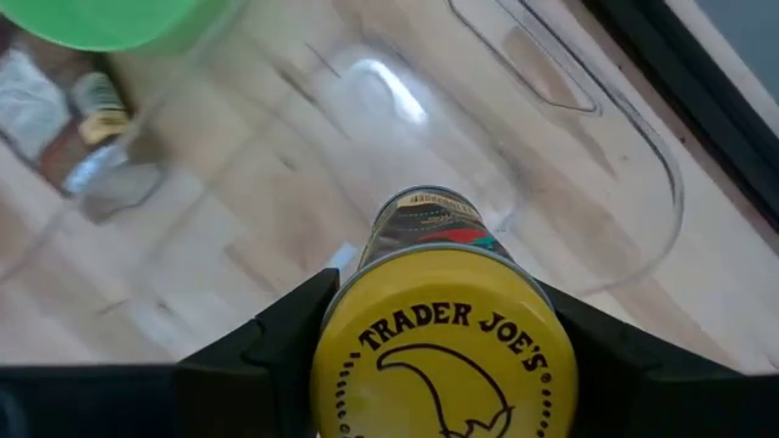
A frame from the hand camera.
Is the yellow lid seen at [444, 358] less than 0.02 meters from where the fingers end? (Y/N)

N

